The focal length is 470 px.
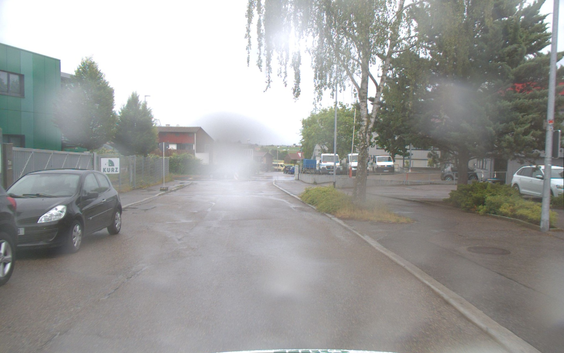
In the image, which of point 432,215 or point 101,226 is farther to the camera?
point 432,215

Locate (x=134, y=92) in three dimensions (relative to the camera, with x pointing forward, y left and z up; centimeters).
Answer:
(4409, 1416, 721)

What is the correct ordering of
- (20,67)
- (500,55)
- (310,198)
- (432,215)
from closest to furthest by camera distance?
(432,215), (500,55), (310,198), (20,67)

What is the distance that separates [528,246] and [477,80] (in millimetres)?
7986

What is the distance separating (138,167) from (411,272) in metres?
28.0

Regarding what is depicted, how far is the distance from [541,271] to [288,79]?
11.8 meters

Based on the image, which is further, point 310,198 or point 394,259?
point 310,198

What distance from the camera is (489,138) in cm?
1495

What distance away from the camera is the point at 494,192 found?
1421 centimetres

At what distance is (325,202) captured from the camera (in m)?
17.9

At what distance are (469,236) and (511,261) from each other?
2.57 metres

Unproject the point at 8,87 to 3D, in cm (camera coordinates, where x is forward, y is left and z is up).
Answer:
(3222, 1888, 555)

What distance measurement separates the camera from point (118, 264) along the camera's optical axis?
7666 millimetres

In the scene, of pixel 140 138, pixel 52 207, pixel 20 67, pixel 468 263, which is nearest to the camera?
pixel 468 263

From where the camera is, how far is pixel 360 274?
705 centimetres

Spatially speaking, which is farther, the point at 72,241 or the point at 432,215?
the point at 432,215

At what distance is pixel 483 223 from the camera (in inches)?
470

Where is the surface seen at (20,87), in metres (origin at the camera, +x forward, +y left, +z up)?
(32.99, 18.50, 5.73)

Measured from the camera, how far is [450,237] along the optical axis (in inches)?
404

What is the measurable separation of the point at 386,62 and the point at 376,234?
6.75 m

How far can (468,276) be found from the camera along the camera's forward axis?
6.64 m

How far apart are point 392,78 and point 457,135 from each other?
4.16 meters

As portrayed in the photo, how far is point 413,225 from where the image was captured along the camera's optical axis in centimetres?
1199
